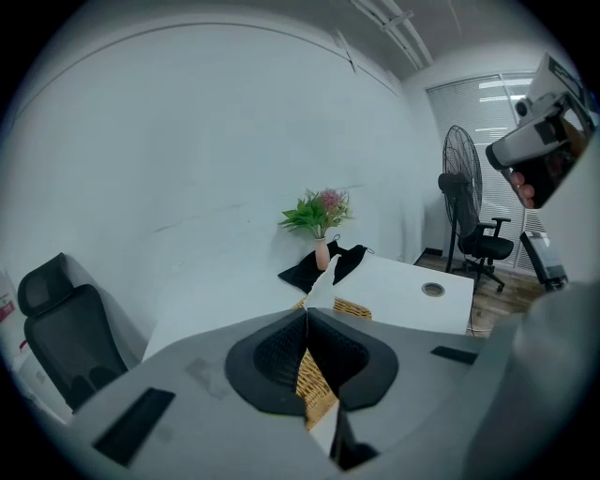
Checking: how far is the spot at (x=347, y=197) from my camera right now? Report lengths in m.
roughly 0.734m

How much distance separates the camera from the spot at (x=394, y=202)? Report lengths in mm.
roughly 1027mm

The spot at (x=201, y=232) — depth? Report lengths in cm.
roughly 41.3cm

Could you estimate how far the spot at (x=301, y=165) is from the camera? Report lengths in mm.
roughly 572mm

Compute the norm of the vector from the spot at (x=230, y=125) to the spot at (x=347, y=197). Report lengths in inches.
roughly 25.0in

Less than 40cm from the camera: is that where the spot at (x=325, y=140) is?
nope

